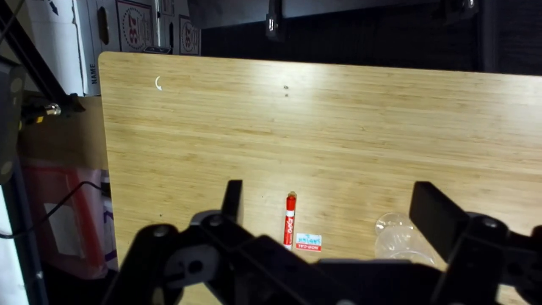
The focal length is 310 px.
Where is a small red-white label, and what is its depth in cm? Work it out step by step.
Pixel: (308, 242)
Opposite edges: (295, 240), (321, 243)
Span in the image = √((321 − 295)² + (243 − 240)²) = 26 px
Actual span ≈ 5.3 cm
Depth = focal length × actual span / span in the image = 310 × 5.3 / 26 = 63.2 cm
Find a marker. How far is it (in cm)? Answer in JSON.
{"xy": [289, 224], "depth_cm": 61.4}
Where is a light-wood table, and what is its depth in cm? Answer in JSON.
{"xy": [296, 140], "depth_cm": 58.0}
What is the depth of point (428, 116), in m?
0.52
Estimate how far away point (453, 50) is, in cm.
111.7
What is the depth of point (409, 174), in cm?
55.3
